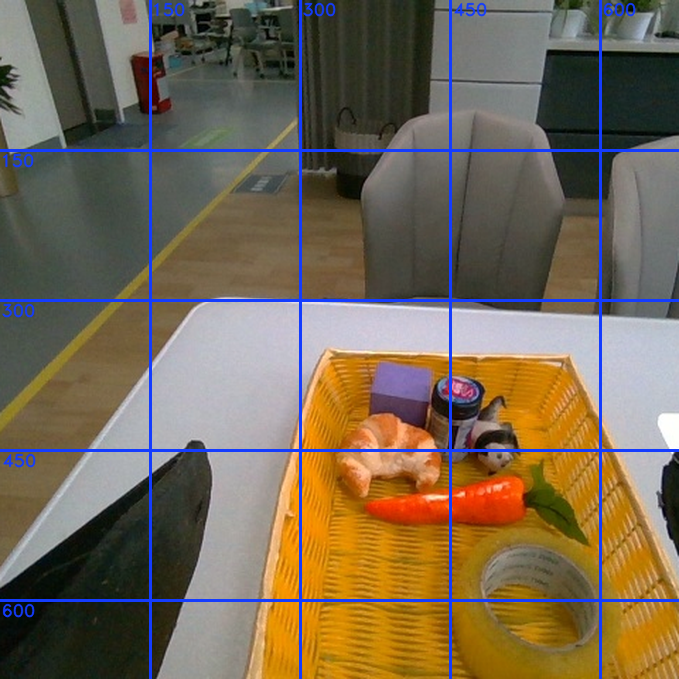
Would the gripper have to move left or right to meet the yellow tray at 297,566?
left
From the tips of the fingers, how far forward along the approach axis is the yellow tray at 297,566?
approx. 196 mm
